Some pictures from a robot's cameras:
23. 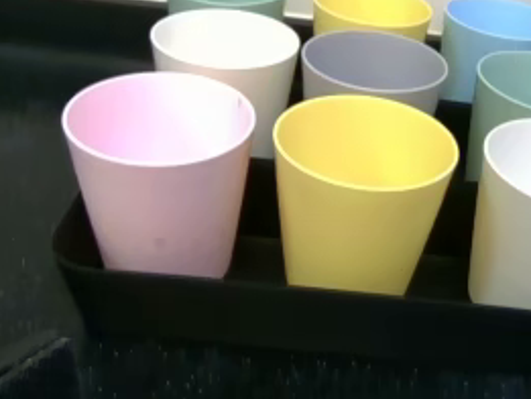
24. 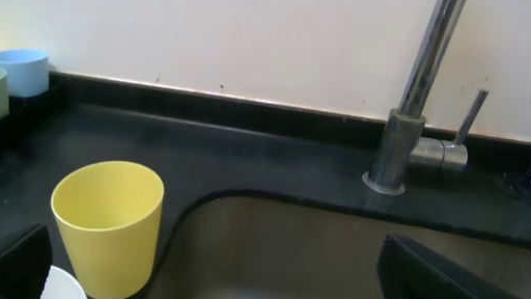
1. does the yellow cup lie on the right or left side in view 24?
left
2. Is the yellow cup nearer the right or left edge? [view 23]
right
